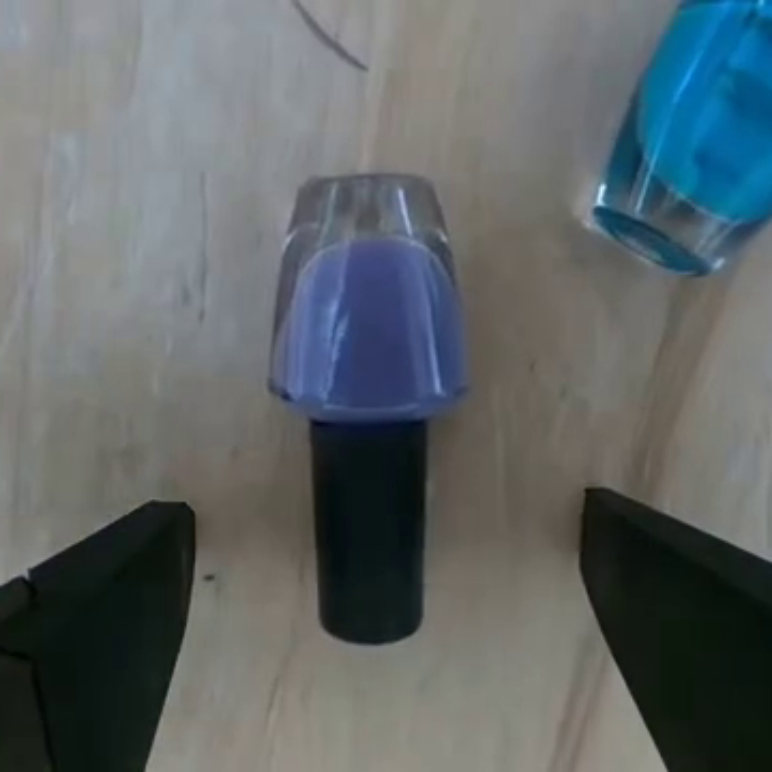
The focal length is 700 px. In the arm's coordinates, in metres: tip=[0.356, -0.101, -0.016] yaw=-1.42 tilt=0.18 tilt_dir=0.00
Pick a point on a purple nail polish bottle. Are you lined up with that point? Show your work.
Purple nail polish bottle: at (365, 408)
Going straight down, the gripper lands at: (387, 513)
Error right in the picture ≈ -0.006 m
Error up in the picture ≈ 0.022 m
Picture right, in the arm's axes = (cos(yaw), sin(yaw)) = (cos(-1.42), sin(-1.42)) = (0.150, -0.989)
Picture up, in the arm's axes = (-sin(yaw), cos(yaw)) = (0.989, 0.150)
Move = error right × picture right + error up × picture up = -0.006 × (0.150, -0.989) + 0.022 × (0.989, 0.150) = (0.021, 0.009) m
Target = tip + move = (0.356, -0.101) + (0.021, 0.009) = (0.377, -0.092) m
Length of the move = √(0.021² + 0.009²) = 0.023 m
Lined up (within 0.02 m)? 0.023 ≥ 0.02, so no
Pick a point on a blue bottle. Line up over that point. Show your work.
Blue bottle: at (736, 108)
Going straight down, the gripper lands at: (387, 513)
Error right in the picture ≈ 0.035 m
Error up in the picture ≈ 0.056 m
Picture right, in the arm's axes = (cos(yaw), sin(yaw)) = (cos(-1.42), sin(-1.42)) = (0.150, -0.989)
Picture up, in the arm's axes = (-sin(yaw), cos(yaw)) = (0.989, 0.150)
Move = error right × picture right + error up × picture up = 0.035 × (0.150, -0.989) + 0.056 × (0.989, 0.150) = (0.061, -0.026) m
Target = tip + move = (0.356, -0.101) + (0.061, -0.026) = (0.417, -0.127) m
Length of the move = √(0.061² + (-0.026)²) = 0.066 m
Already lined up (within 0.02 m)? 0.066 ≥ 0.02, so no
